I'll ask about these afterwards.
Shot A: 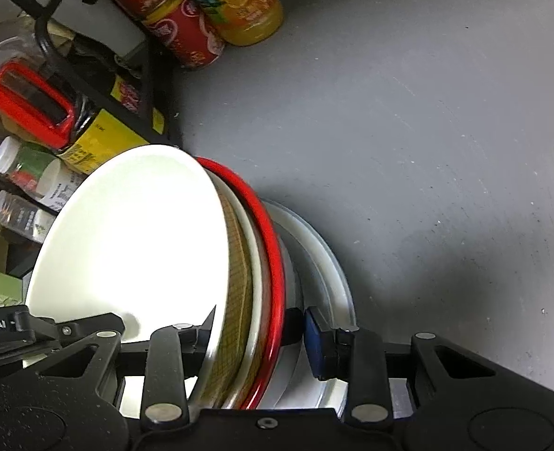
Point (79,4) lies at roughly 29.9 cm from the camera.
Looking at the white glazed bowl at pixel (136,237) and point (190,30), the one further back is point (190,30).
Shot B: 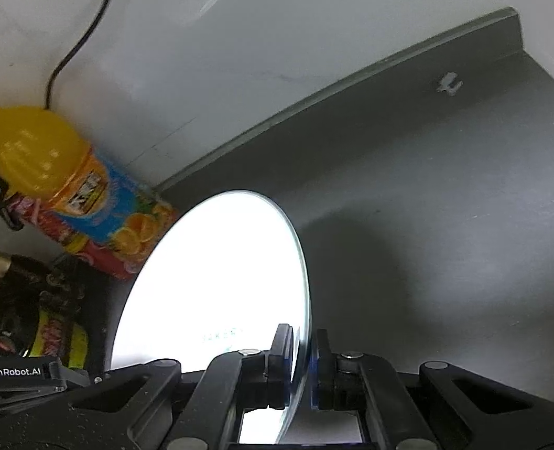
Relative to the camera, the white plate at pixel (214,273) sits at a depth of 20.8 cm.
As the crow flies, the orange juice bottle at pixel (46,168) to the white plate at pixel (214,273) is 21.3 cm.
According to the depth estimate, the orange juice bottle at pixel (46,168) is 30.4 cm from the camera.
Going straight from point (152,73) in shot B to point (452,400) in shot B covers 36.3 cm.
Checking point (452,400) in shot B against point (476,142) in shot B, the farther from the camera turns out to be point (476,142) in shot B.
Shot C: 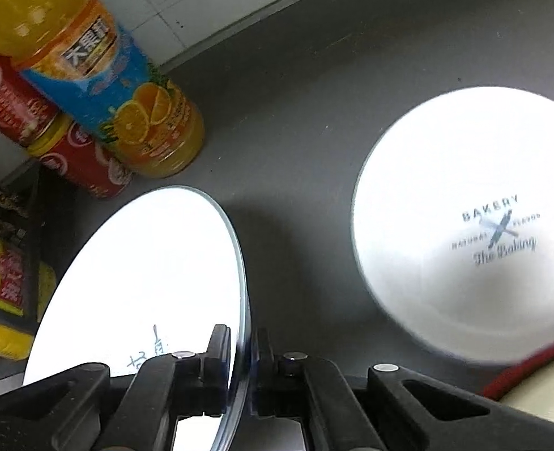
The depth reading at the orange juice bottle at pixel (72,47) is 23.3 cm.
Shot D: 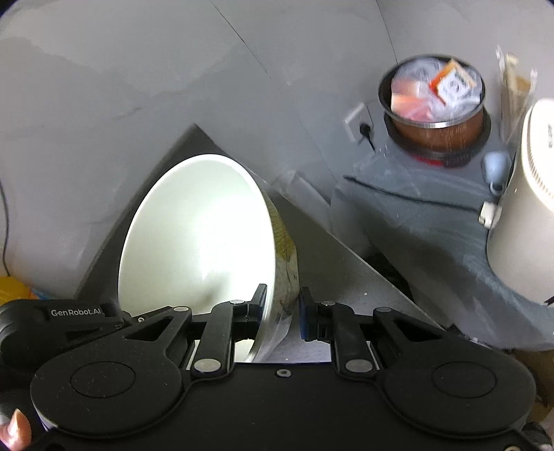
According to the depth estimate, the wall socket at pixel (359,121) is 61.5 cm from the camera.
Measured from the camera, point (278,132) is 50.3 cm away.
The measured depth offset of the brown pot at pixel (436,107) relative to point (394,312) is 28.2 cm.
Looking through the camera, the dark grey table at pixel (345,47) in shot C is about 34.7 cm away.
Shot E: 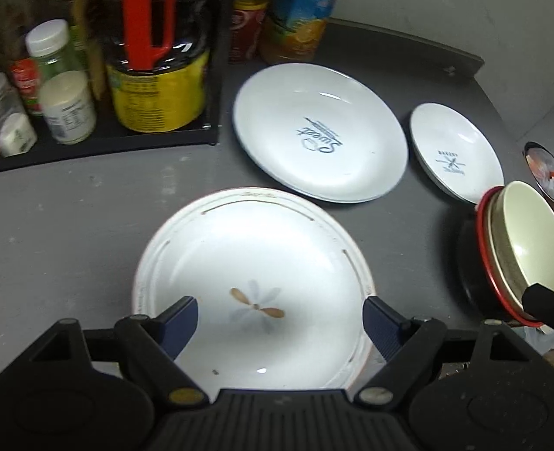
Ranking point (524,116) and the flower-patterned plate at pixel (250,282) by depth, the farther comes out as point (524,116).
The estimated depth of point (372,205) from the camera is 35.4 cm.
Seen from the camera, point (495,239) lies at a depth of 25.7 cm.
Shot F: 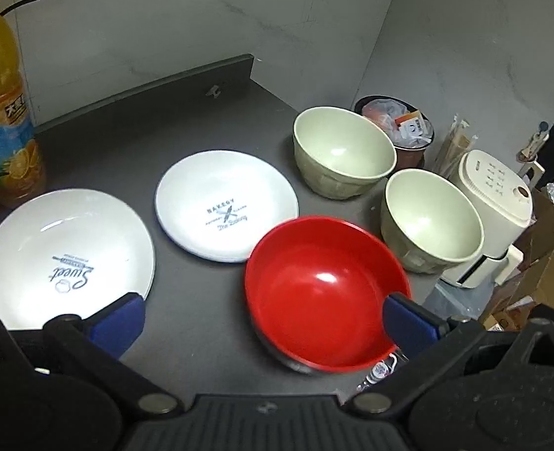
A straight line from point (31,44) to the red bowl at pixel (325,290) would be 45.9 cm long.
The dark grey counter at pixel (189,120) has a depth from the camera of 56.5 cm.
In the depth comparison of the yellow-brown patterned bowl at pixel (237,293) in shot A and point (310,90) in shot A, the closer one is the yellow-brown patterned bowl at pixel (237,293) in shot A.
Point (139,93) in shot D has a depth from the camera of 31.1 cm.
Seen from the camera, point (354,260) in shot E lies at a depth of 28.8 cm.
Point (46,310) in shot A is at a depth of 16.3 cm.
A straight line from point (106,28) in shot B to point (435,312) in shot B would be 36.1 cm long.
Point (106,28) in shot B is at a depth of 29.5 cm.
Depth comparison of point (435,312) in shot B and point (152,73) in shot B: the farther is point (152,73) in shot B.
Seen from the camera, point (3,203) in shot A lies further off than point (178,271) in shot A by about 13.2 cm.
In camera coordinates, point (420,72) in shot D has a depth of 39.5 cm.
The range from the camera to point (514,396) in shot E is 5.0 cm.
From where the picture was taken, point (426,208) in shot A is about 21.7 cm away.
